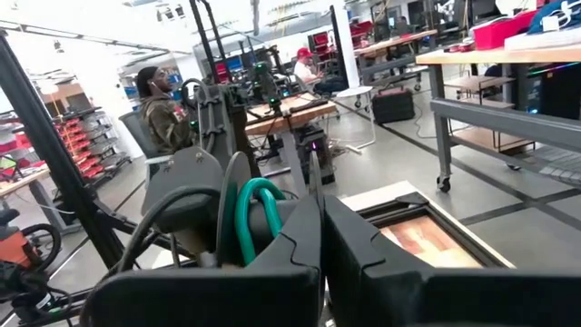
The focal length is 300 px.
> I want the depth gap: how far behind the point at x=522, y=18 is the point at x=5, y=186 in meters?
1.35
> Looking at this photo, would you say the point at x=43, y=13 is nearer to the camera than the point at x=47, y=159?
No
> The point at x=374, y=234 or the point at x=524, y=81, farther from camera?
point at x=524, y=81
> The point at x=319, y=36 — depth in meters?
4.98
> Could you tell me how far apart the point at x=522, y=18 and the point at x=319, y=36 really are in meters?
4.01
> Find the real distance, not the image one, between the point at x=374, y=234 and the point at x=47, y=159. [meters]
0.71
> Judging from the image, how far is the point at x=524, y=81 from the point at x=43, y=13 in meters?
5.96
